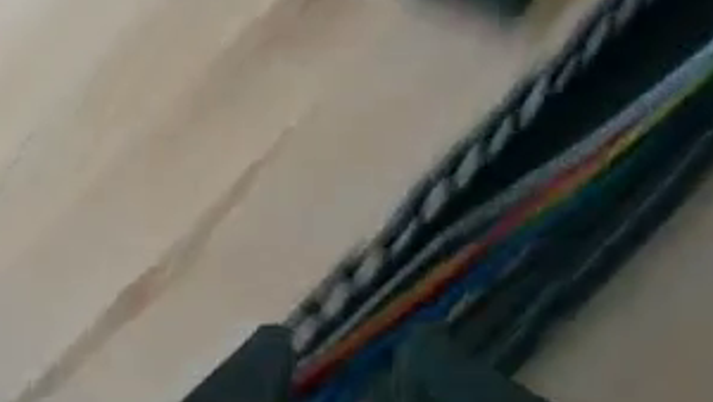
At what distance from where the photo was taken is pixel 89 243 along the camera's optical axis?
0.917 ft

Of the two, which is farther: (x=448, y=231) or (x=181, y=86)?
(x=181, y=86)

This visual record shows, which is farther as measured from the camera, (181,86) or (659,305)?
(181,86)

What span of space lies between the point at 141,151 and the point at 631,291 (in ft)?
0.581

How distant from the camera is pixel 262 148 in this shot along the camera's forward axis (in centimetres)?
28.0

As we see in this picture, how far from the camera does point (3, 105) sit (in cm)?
30.8

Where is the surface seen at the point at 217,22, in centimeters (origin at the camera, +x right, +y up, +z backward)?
(-5.6, 7.1, -30.3)

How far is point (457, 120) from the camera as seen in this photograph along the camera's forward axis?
0.270 metres

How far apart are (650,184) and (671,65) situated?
0.131 feet

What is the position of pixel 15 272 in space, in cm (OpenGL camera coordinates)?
(-13.1, -2.7, -28.1)

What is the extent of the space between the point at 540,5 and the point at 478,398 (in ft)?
0.727

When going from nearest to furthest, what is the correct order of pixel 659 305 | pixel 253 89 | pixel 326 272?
pixel 659 305 → pixel 326 272 → pixel 253 89

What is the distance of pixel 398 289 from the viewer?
0.249m

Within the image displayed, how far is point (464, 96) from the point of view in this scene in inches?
10.73

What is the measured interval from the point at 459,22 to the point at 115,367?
0.568 ft

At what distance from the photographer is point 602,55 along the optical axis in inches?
10.31

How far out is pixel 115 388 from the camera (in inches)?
10.17

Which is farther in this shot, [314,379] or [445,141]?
[445,141]

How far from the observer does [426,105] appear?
0.900 feet

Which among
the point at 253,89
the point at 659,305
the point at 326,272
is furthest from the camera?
the point at 253,89

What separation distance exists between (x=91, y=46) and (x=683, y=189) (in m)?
0.226

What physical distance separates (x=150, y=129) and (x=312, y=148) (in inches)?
2.59

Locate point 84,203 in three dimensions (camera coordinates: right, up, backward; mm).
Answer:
(-105, -1, -286)
